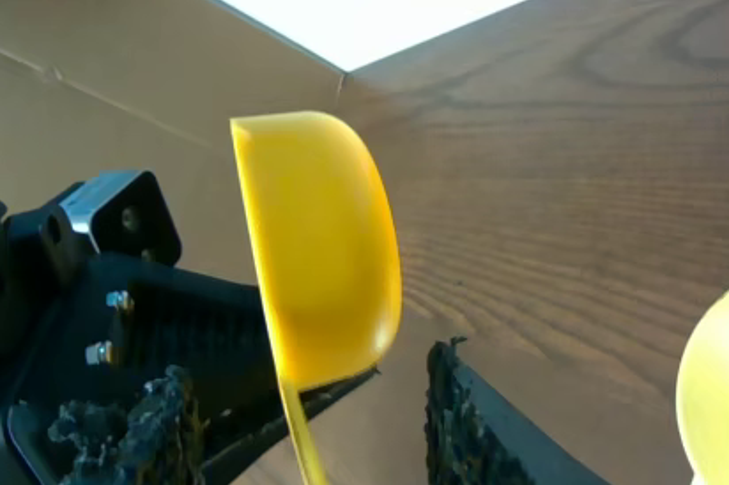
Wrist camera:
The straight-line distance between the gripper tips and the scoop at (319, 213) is 45 mm.
